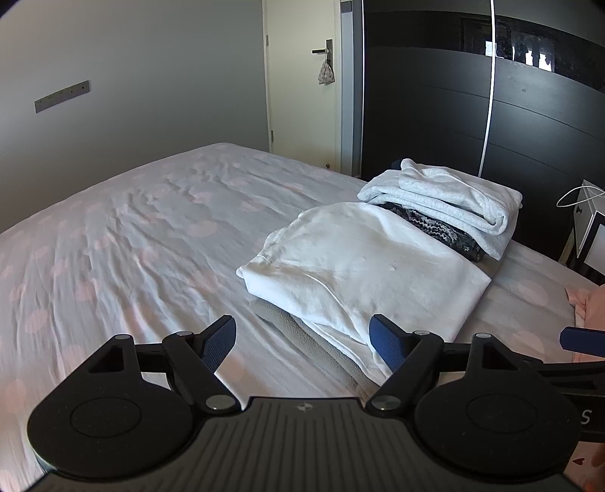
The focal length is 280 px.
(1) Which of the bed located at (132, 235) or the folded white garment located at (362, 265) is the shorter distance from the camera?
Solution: The folded white garment
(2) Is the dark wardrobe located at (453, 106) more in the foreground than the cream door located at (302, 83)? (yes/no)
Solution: Yes
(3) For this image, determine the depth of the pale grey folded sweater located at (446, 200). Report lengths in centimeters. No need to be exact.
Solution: ~41 cm
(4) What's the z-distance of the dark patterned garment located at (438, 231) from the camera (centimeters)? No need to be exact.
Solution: ~42 cm
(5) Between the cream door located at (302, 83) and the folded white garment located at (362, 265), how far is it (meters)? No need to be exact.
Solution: ~1.90 m
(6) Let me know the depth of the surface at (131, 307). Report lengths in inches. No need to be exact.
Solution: ~15 in
